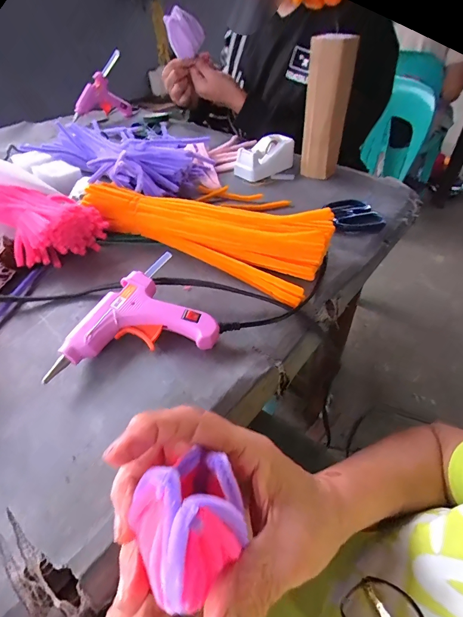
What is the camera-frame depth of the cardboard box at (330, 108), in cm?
51.0
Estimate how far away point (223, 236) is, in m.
0.36
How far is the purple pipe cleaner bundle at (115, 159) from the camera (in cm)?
54.7
